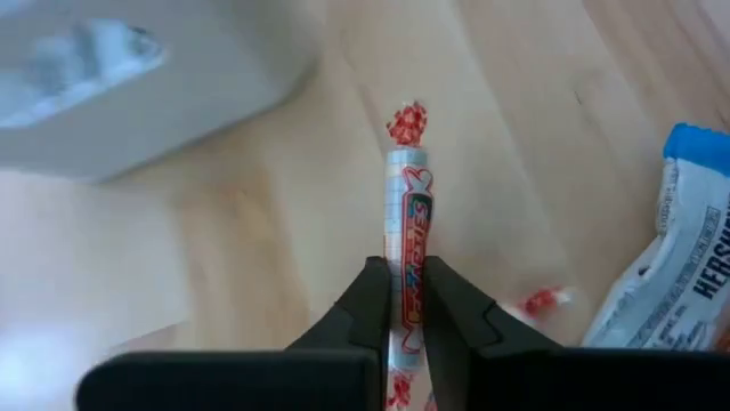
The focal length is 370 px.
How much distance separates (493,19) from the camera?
13.9cm

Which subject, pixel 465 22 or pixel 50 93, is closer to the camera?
pixel 50 93

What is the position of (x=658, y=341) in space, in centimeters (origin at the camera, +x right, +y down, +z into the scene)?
(8.1, 3.7, 10.2)

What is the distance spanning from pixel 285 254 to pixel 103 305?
7.7 cm

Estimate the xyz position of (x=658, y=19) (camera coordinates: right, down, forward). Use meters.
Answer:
(0.103, -0.067, 0.129)

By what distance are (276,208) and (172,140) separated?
4.8cm

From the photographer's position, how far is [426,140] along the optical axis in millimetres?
135

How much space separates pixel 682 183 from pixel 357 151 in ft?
0.335

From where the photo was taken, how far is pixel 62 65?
0.087 m

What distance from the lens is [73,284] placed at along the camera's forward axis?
147mm

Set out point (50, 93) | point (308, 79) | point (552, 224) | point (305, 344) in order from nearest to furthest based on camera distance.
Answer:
1. point (305, 344)
2. point (50, 93)
3. point (552, 224)
4. point (308, 79)

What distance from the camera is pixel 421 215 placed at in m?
0.106

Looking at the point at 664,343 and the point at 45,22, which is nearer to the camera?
the point at 45,22

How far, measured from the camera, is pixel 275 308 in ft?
0.437

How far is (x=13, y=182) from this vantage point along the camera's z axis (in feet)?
0.526

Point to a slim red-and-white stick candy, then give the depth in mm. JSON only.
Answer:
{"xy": [410, 217], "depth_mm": 104}

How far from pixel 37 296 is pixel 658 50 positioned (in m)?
0.254

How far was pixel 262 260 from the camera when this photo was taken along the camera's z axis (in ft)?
0.449
